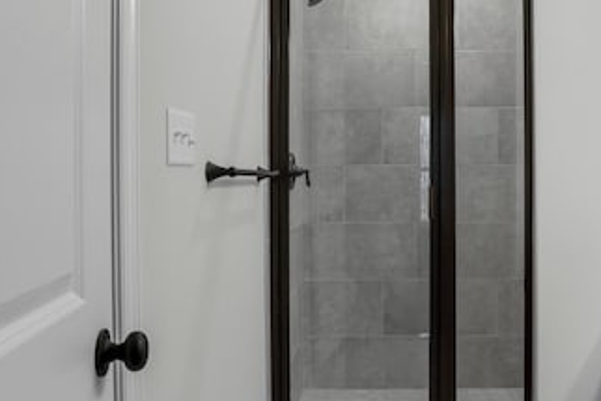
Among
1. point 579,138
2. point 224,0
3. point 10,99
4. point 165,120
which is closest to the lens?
point 10,99

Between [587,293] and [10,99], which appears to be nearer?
[10,99]

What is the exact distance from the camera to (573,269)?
2.13 metres

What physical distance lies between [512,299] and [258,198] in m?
1.09

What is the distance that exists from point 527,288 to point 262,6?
4.85 ft

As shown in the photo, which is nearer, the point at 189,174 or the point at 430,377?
the point at 189,174

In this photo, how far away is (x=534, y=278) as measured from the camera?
2.17m

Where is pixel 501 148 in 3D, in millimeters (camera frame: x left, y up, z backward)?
(-815, 212, -2277)

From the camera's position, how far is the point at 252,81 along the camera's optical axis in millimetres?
2046

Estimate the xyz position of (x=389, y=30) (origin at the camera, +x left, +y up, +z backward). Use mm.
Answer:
(-358, 675, -2292)

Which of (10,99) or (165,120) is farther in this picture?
(165,120)

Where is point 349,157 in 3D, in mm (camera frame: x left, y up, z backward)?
(-210, 176, -2385)

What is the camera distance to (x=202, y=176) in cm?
150

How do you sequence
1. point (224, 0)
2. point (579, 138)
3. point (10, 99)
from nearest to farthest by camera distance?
point (10, 99), point (224, 0), point (579, 138)

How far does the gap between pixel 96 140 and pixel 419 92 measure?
166 centimetres

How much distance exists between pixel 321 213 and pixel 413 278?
458mm

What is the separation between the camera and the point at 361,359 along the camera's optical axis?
2442 mm

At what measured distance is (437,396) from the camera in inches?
89.7

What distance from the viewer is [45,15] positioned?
70 cm

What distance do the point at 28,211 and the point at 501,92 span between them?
1.98 meters

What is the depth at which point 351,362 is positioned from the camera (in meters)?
2.46

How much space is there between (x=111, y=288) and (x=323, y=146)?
61.7 inches

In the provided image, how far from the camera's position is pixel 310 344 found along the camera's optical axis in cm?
247
